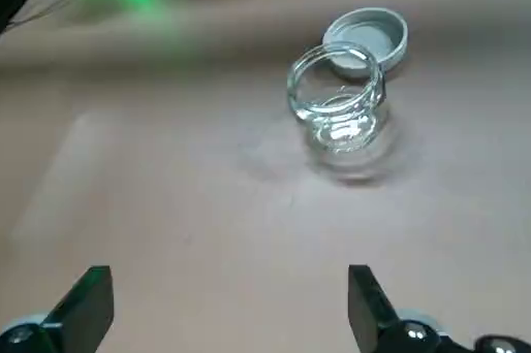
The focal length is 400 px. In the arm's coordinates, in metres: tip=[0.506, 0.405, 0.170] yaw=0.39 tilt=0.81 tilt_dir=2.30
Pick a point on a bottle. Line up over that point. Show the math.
Bottle: pixel (337, 110)
Going straight down, the gripper lands at: (323, 338)
Gap right in the picture ~ 0.037 m
Gap up in the picture ~ 0.167 m
Picture right, in the arm's axes = (cos(yaw), sin(yaw)) = (cos(0.39), sin(0.39)) = (0.925, 0.380)
Picture up, in the arm's axes = (-sin(yaw), cos(yaw)) = (-0.380, 0.925)
Move = gap right * picture right + gap up * picture up = 0.037 * (0.925, 0.380) + 0.167 * (-0.380, 0.925) = (-0.029, 0.169) m
Goal = tip + move = (0.506, 0.405) + (-0.029, 0.169) = (0.477, 0.574) m
Length of the move = sqrt((-0.029)**2 + 0.169**2) = 0.171 m
Lined up before moving (within 0.02 m)? 0.171 >= 0.02, so no
